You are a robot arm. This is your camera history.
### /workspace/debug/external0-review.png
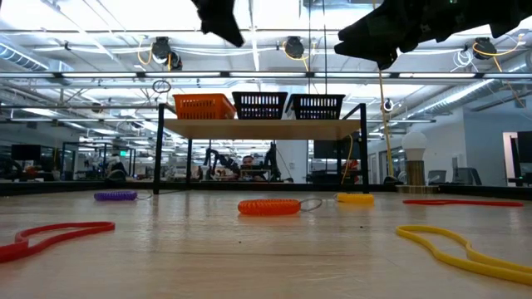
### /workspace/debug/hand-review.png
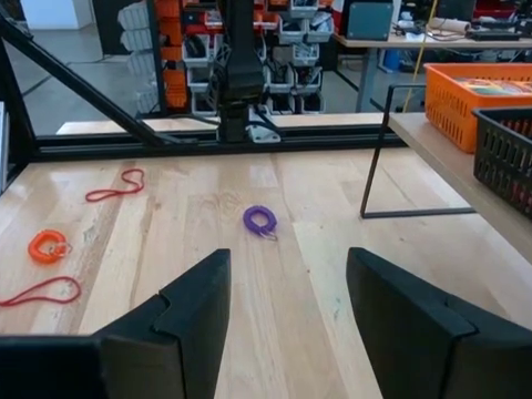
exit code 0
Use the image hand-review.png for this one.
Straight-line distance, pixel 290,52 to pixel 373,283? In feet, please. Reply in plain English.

I'd say 7.3 feet.

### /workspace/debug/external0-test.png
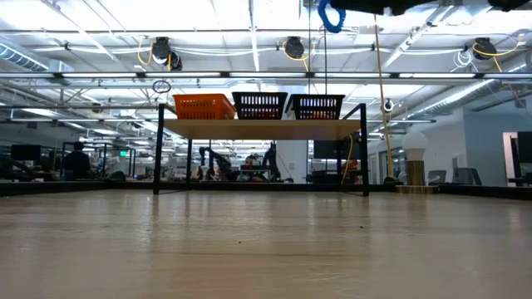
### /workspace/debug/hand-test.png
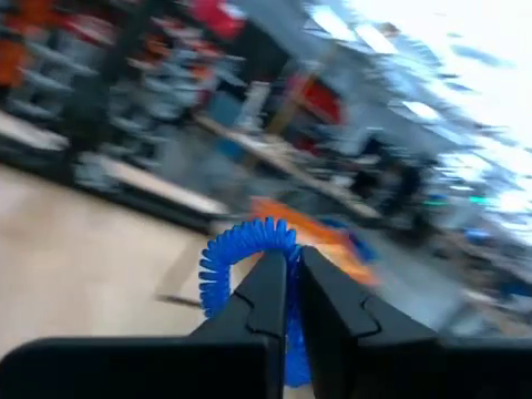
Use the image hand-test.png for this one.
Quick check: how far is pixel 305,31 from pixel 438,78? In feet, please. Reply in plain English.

5.1 feet

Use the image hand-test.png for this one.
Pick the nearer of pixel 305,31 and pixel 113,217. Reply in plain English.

Pixel 113,217, by the look of it.

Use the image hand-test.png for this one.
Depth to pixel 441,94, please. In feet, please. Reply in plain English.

I'd say 13.3 feet.

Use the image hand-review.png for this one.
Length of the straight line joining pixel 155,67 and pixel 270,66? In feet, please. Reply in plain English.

About 2.8 feet, straight-line.

